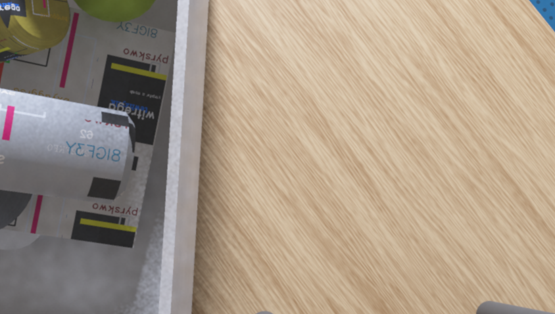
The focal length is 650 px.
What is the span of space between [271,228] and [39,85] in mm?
246

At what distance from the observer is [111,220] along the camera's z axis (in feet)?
1.853

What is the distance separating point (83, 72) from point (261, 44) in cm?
18.2

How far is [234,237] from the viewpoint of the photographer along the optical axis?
0.618 metres

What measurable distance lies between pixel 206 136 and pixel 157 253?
12.1 cm

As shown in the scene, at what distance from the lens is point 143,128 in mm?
567

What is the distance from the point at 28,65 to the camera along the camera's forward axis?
0.538 meters

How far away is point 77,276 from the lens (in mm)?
600

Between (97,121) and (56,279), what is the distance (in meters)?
0.243

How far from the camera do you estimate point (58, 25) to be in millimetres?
474

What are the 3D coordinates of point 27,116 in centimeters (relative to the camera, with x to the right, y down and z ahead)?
(-15.3, -2.5, 39.7)

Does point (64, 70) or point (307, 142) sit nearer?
point (64, 70)

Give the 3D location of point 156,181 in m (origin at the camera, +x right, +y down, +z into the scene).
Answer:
(-0.116, 0.024, 0.617)

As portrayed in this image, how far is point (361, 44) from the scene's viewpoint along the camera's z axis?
654 millimetres

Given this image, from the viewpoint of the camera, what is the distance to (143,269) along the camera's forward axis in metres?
0.605

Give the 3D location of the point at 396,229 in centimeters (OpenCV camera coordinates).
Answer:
(11.5, 7.1, 63.0)

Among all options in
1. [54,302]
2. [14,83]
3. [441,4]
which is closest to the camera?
[14,83]

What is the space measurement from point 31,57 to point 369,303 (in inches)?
14.80

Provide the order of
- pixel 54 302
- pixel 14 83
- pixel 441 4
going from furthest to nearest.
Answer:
pixel 441 4
pixel 54 302
pixel 14 83

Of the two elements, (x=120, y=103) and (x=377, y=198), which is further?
(x=377, y=198)

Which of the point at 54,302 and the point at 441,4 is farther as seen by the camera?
the point at 441,4

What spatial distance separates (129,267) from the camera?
0.604 meters

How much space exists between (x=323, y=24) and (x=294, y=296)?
0.271 meters
